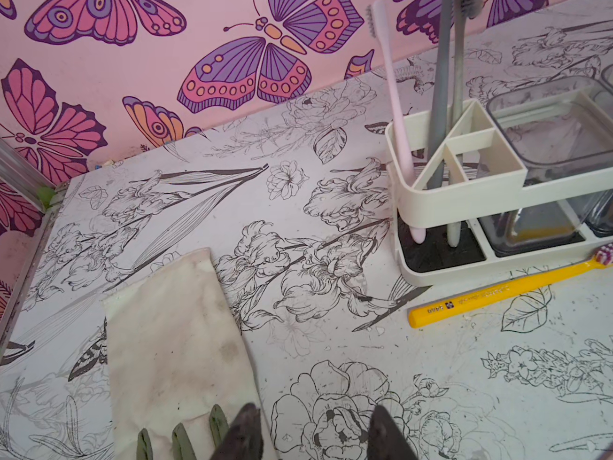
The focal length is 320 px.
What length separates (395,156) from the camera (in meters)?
0.226

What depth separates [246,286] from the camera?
329 millimetres

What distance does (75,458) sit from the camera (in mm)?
271

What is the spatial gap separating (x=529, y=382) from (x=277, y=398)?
0.627 ft

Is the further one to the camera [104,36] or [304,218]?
[104,36]

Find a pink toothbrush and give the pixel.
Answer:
(395, 101)

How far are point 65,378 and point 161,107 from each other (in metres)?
0.383

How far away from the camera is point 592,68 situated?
0.390 meters

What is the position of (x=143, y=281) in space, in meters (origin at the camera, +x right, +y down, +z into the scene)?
(-0.181, 0.054, 0.354)

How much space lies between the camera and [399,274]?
296 millimetres

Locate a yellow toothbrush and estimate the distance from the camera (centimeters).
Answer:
(514, 288), 25.3 centimeters

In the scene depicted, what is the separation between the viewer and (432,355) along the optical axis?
0.247 m

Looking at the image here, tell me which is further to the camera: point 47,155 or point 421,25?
point 47,155

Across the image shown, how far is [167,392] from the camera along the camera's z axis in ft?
0.882

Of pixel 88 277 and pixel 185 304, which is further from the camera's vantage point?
pixel 88 277

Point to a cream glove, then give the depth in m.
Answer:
(172,348), 0.295 m

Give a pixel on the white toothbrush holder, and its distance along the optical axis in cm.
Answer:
(561, 173), 19.9 cm

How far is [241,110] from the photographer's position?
0.548 m

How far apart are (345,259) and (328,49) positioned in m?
0.348

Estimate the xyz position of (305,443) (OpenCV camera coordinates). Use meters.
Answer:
(-0.001, 0.152, 0.234)

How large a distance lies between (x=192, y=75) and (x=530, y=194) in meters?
0.479
